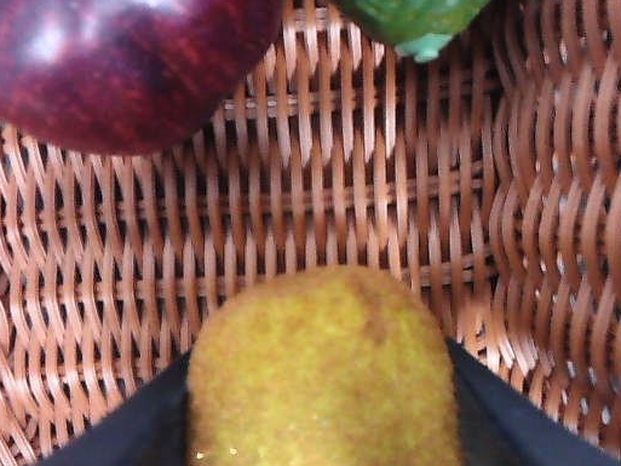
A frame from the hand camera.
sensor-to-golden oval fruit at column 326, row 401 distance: 86 millimeters.
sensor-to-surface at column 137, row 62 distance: 87 millimeters.
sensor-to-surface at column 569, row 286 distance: 111 millimeters.
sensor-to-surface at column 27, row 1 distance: 82 millimeters.
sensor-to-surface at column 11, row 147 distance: 146 millimeters.
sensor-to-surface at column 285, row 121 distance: 138 millimeters.
